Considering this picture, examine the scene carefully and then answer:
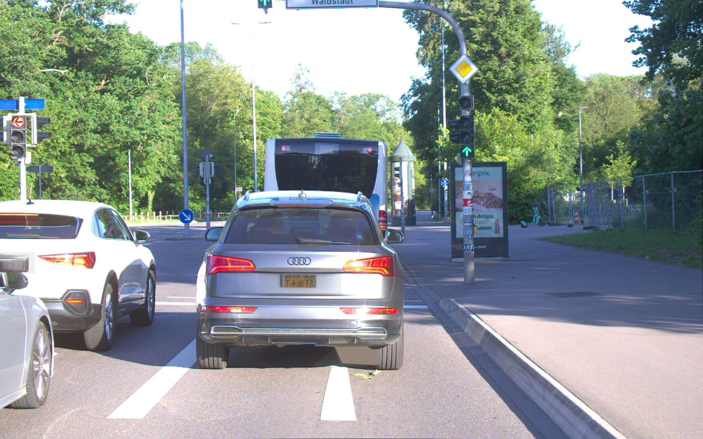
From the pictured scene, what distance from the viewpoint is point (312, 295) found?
34.2 feet

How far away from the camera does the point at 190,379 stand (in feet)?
35.7

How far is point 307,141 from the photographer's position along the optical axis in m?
24.8

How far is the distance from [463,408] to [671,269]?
1486 cm

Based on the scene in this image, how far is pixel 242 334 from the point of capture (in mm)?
10327

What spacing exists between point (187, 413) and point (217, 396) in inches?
32.2

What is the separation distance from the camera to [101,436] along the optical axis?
8197mm

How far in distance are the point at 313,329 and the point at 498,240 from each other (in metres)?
20.9

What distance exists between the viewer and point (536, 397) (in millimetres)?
9901

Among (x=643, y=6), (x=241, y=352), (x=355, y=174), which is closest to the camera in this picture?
(x=241, y=352)

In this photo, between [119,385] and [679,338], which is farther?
[679,338]

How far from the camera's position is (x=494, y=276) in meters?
25.3

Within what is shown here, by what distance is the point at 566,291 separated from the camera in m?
19.5

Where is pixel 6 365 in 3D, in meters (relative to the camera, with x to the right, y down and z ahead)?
(-2.16, 0.94, 7.89)

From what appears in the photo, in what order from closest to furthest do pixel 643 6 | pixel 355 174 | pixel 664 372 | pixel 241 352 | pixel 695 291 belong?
1. pixel 664 372
2. pixel 241 352
3. pixel 695 291
4. pixel 355 174
5. pixel 643 6

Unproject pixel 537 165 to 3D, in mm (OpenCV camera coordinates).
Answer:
(10817, -2851, 71934)

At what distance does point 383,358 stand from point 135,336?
14.1 ft

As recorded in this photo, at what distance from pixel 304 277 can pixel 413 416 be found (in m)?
1.85

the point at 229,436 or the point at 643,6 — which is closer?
the point at 229,436

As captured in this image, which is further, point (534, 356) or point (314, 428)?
point (534, 356)

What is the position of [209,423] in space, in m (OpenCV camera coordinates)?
(-0.98, 1.45, 8.83)

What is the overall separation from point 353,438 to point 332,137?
16235mm

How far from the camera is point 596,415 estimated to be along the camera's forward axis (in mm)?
8127
